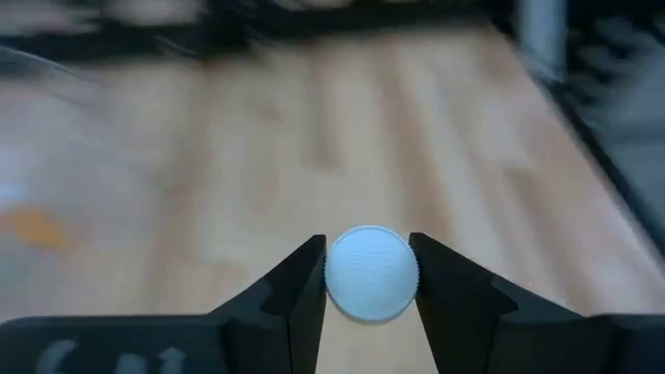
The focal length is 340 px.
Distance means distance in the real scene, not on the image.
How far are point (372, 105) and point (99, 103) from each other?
306 millimetres

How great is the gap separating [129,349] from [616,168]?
0.365 meters

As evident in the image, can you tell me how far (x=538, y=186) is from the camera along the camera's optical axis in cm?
28.3

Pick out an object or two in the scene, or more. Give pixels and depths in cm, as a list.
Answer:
- white cap [371,272]: 9.2 cm

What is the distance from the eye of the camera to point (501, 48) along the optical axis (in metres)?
0.391

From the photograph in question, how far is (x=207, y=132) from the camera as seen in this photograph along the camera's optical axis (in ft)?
1.116

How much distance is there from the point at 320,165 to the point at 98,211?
20.0cm

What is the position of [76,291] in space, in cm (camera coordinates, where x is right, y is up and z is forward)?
(-19.8, -7.7, 25.4)

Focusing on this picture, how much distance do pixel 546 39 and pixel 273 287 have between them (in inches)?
17.36

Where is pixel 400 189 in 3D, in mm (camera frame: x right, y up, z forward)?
(56, 1, 289)

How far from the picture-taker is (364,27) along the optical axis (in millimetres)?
429

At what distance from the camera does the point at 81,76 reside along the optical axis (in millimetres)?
405

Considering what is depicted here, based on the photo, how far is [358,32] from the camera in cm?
42.4

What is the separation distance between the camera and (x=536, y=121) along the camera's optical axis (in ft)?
1.063

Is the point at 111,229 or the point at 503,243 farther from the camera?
the point at 111,229

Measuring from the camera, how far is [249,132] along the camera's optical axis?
1.105 feet

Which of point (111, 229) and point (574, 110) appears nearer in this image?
point (111, 229)
